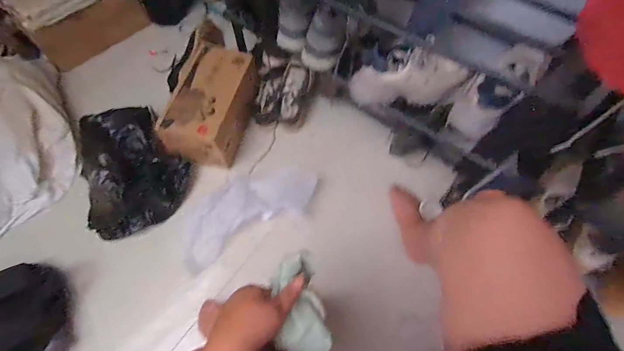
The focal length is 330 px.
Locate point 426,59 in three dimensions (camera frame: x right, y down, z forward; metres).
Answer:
(0.230, -0.235, 0.655)

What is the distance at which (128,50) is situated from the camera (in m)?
1.103

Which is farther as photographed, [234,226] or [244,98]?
[244,98]

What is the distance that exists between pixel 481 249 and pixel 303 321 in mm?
493

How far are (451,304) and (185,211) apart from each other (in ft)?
2.282

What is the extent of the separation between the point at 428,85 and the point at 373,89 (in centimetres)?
12.1

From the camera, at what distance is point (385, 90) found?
0.737 metres

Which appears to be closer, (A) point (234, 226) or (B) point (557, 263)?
(B) point (557, 263)

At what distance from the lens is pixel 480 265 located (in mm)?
711

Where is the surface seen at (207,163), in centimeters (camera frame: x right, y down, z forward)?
(-29.8, -3.3, 92.4)

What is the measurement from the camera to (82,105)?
1002 mm

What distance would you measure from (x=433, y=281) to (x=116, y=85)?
3.655 ft

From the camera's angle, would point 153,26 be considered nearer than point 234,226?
No

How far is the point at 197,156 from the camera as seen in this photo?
91.6cm

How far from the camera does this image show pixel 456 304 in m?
0.720

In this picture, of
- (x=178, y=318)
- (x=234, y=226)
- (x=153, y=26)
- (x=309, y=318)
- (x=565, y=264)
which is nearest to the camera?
(x=309, y=318)

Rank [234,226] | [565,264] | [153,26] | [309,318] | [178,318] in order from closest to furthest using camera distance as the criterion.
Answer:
1. [309,318]
2. [565,264]
3. [234,226]
4. [178,318]
5. [153,26]

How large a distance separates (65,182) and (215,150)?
48.3cm

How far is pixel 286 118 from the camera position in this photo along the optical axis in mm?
1001

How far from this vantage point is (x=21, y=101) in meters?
0.914

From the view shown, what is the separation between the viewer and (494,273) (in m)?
0.687

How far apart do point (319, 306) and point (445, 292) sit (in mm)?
442

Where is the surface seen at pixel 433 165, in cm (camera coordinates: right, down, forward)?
(34.7, -2.9, 93.0)
